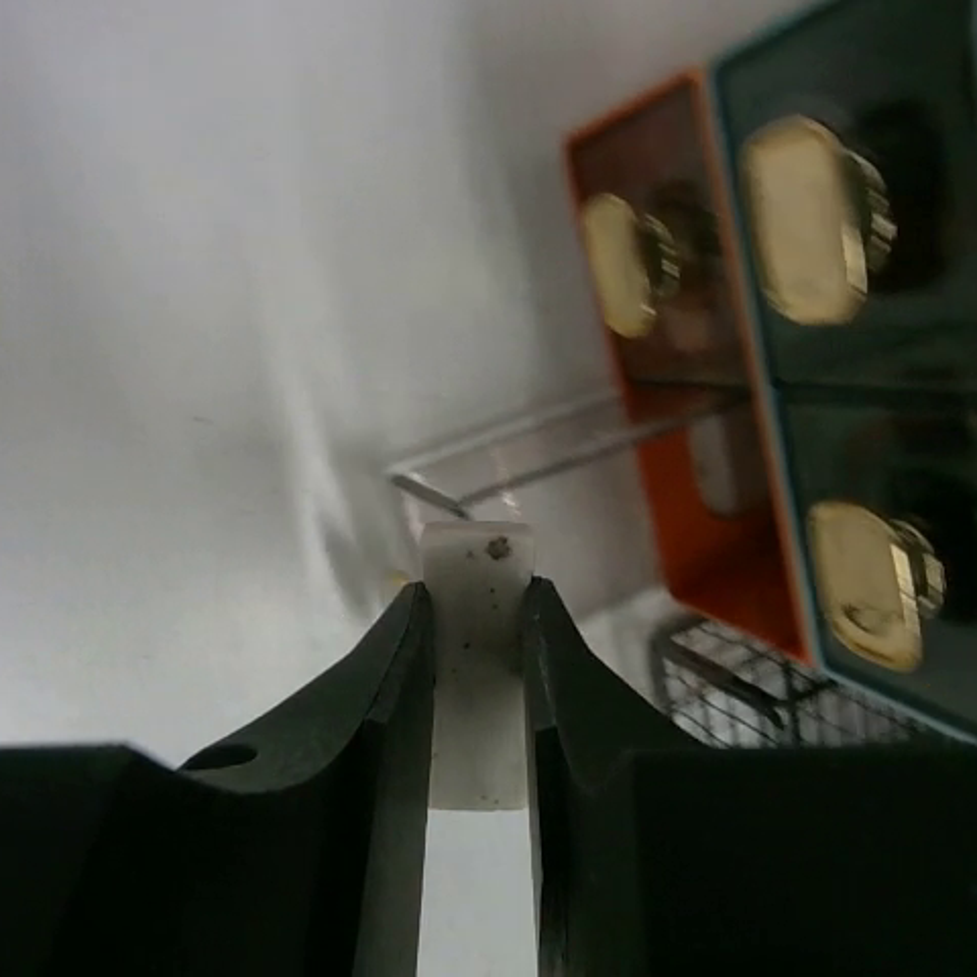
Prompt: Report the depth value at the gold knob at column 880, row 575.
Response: 0.175 m

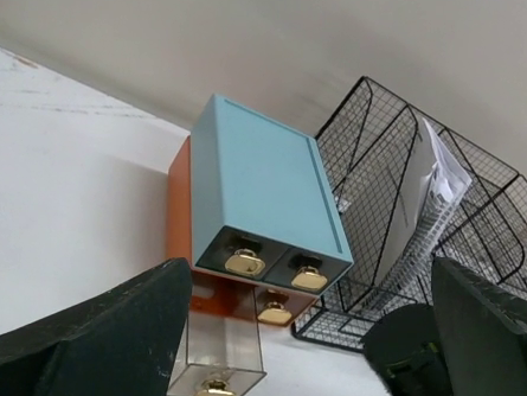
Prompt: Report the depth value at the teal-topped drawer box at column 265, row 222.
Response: 0.473 m

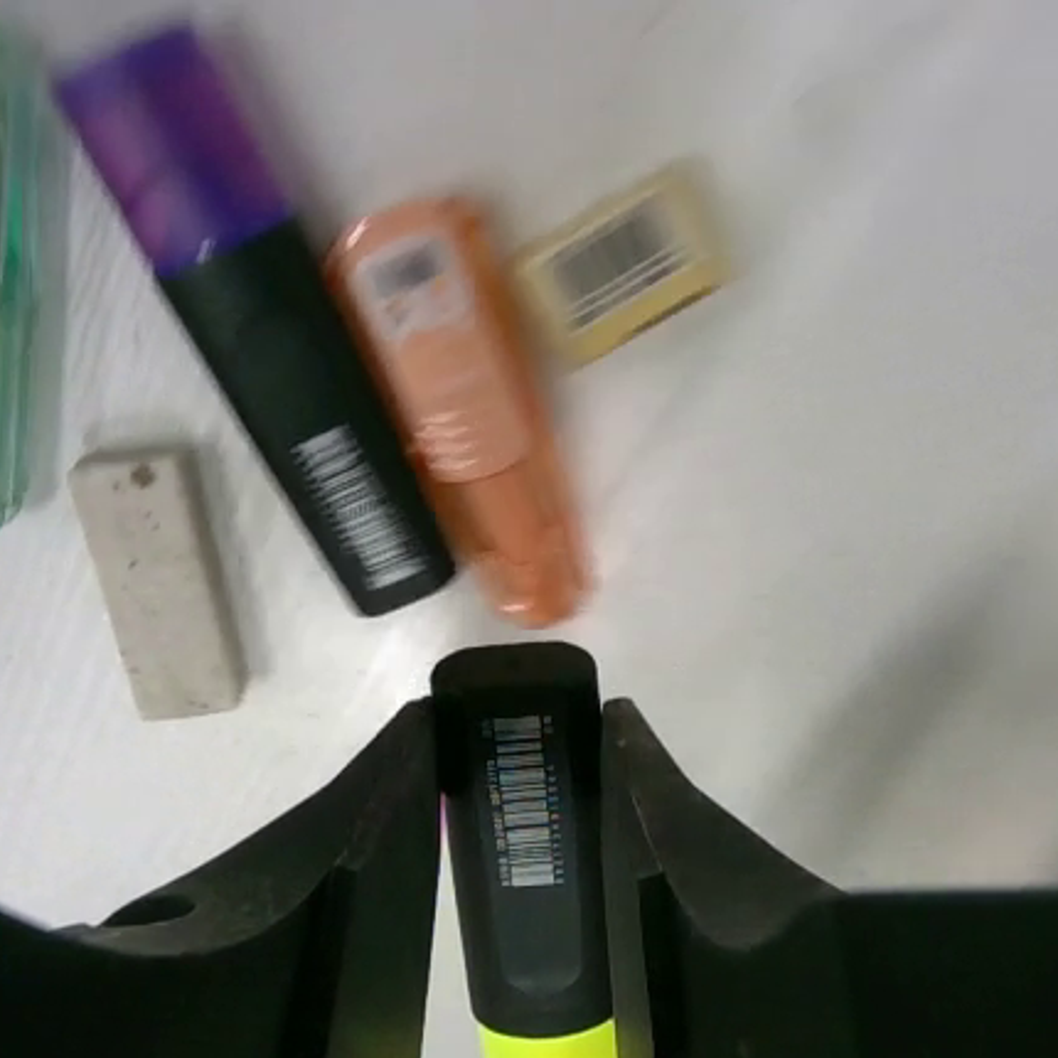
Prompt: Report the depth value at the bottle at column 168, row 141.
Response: 0.152 m

